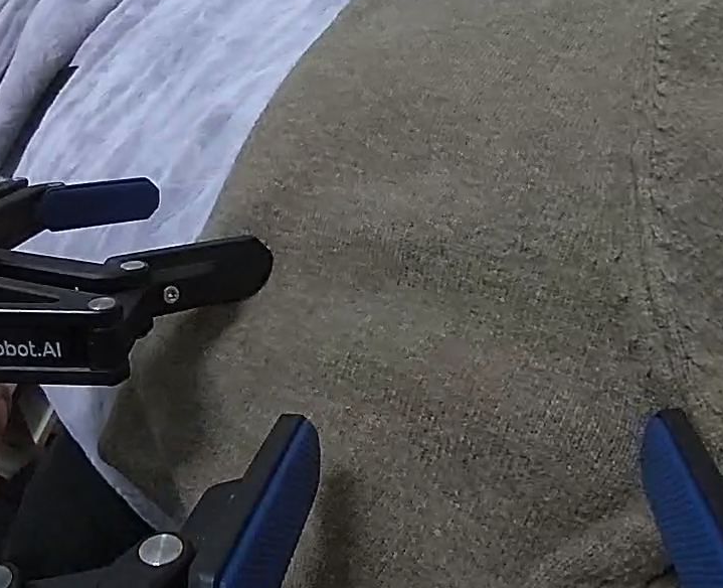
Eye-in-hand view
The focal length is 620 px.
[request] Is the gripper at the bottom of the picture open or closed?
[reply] It is open.
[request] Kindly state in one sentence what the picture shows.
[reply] The picture shows black and blue robotic grippers positioned over a brownish-olive knitted textile resting on a pale cloth.
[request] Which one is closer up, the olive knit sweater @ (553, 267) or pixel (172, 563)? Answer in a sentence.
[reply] In the comparison between the olive knit sweater @ (553, 267) and pixel (172, 563), the closer to the camera is pixel (172, 563).
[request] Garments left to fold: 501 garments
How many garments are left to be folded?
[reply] There are 501 garments left to be folded.
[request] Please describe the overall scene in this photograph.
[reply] A brownish-olive knitted fabric lies across a pale, whitish-lavender cloth and fills most of the view. Black gripper fingers, some with blue ridged pads, extend in from the left and the bottom of the frame. Part of some white lettering is visible on the black mechanism at the left.
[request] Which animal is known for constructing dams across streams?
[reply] The beaver
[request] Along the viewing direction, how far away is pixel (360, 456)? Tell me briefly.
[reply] Measured from the camera, pixel (360, 456) is 13.8 centimeters away.
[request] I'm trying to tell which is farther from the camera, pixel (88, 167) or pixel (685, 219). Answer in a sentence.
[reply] Of pixel (88, 167) and pixel (685, 219), the more distant from the viewpoint is pixel (88, 167).
